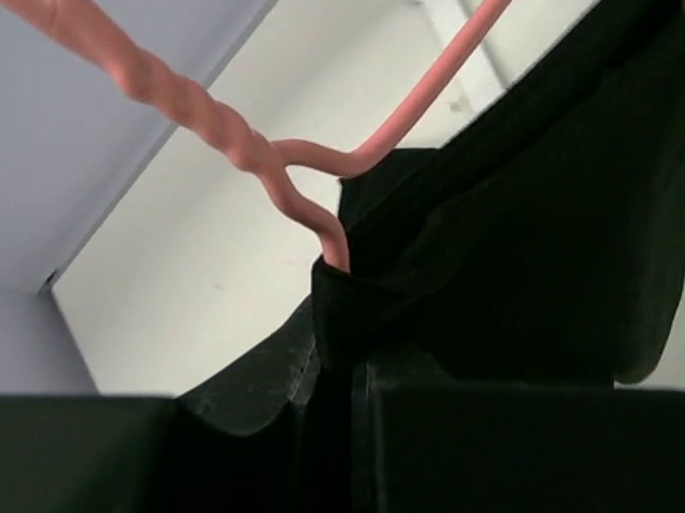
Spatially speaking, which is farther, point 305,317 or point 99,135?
point 99,135

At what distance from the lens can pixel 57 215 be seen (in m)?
0.727

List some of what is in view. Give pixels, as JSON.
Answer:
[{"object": "hanger", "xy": [192, 108]}]

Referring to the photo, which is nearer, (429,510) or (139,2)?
(429,510)

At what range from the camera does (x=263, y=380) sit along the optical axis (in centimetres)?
8.6

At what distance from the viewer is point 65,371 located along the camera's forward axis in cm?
72.4

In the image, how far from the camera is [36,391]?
2.209 ft

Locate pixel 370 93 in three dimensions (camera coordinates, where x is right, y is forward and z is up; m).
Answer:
(0.027, 0.561, 0.153)

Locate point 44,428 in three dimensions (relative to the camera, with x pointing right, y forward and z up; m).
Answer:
(-0.016, 0.034, -0.009)

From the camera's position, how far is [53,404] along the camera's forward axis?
3.5 cm

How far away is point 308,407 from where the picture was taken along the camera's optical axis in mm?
76

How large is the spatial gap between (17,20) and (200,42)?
0.185 meters

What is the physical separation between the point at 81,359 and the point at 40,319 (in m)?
0.091

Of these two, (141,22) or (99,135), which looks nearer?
(141,22)

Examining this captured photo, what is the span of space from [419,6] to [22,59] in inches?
14.89

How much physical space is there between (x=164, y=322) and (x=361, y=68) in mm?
332

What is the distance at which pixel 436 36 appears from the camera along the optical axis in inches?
20.96

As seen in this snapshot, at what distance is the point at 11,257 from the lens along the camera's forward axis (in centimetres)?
73.2
